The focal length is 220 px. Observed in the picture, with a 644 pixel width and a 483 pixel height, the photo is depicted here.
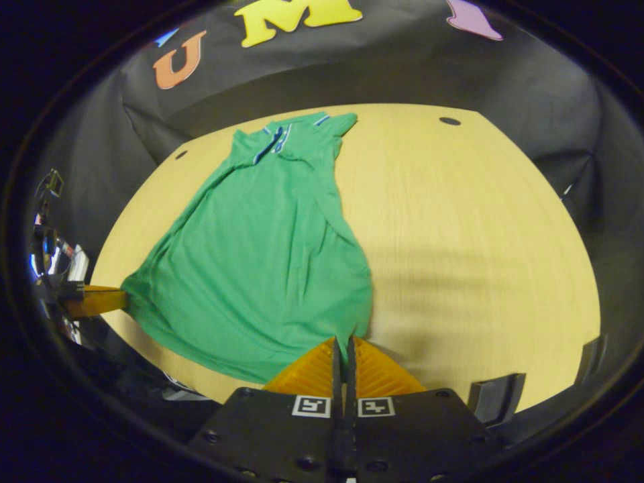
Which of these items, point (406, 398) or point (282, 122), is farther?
point (282, 122)

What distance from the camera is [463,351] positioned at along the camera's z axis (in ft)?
0.454

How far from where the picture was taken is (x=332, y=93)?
0.480 metres

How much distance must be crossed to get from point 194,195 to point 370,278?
0.379 metres

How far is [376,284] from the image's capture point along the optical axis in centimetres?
20.0

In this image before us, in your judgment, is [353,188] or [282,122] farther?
[282,122]

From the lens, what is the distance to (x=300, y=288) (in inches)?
8.25

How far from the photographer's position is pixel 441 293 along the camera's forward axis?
0.583 ft

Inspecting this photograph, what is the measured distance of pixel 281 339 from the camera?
18.3 centimetres

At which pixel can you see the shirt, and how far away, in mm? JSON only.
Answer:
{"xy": [265, 248], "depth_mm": 250}

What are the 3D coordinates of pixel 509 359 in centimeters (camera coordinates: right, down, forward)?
(17.6, 13.1, 11.3)

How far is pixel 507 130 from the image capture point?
0.361 metres

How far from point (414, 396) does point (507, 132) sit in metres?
0.734

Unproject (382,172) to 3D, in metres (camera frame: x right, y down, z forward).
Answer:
(0.086, -0.116, 0.292)

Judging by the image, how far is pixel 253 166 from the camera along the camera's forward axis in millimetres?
368

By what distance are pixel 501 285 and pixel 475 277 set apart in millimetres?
34

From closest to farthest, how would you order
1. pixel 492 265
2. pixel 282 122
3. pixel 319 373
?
pixel 319 373 < pixel 492 265 < pixel 282 122

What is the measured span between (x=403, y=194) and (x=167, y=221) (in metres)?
0.426
